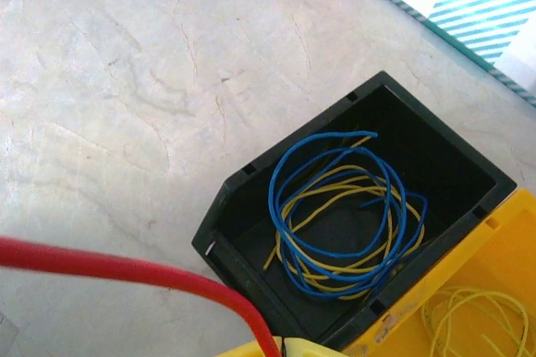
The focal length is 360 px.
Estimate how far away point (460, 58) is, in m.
0.37
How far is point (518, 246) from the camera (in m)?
0.24
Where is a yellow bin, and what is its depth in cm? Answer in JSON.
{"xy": [519, 253], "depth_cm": 24.4}
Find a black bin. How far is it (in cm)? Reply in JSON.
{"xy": [438, 165], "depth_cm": 25.4}
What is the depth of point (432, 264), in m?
0.21
